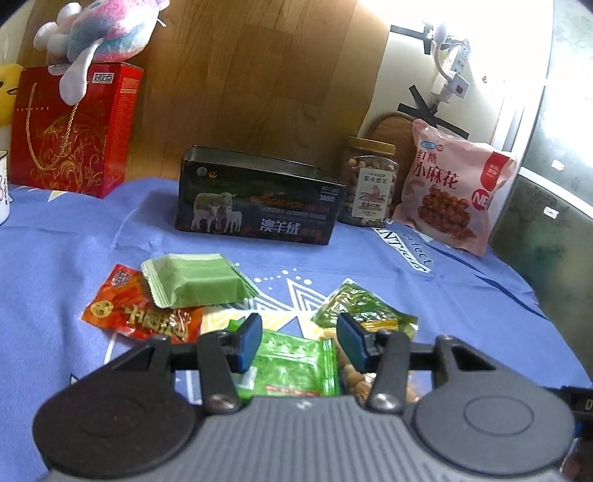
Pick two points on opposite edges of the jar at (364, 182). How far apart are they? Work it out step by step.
Actual span: about 9.7 cm
Endpoints: (339, 179), (394, 186)
Span in pixels = sqrt((394 - 339)^2 + (186 - 179)^2) = 55 px
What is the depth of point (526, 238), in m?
0.509
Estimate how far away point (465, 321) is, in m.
0.281
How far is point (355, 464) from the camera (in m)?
0.040
